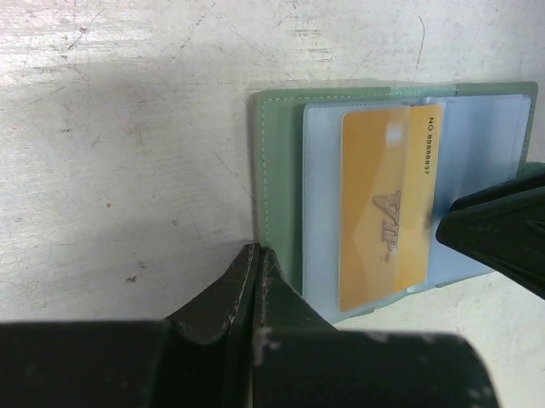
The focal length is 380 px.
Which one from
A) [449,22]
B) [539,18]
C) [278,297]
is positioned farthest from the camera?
[539,18]

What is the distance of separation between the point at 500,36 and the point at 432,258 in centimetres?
11.2

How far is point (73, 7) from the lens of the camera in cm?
10.8

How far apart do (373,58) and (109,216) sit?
0.390ft

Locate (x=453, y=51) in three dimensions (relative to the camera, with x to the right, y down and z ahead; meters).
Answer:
(0.082, -0.069, 0.171)

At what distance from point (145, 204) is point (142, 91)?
1.49 inches

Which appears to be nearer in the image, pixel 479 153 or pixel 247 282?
pixel 247 282

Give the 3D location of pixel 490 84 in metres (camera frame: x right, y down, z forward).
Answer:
(0.107, -0.059, 0.184)

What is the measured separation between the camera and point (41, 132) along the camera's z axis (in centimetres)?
11.2

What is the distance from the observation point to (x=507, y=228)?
0.485 ft

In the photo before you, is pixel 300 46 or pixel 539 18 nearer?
pixel 300 46

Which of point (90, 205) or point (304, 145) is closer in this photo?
point (90, 205)

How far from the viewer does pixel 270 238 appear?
5.94 inches

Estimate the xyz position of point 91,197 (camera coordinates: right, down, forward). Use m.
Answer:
(-0.059, -0.002, 0.122)

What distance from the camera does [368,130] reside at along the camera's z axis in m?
0.153

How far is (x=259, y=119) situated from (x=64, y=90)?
0.063 m

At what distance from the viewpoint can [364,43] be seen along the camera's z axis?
15.1 centimetres

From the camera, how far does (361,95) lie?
15.5 centimetres

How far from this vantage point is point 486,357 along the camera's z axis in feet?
0.806

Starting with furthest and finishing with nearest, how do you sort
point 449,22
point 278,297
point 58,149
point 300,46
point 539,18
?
point 539,18
point 449,22
point 300,46
point 58,149
point 278,297

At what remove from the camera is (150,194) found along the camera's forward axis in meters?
0.130
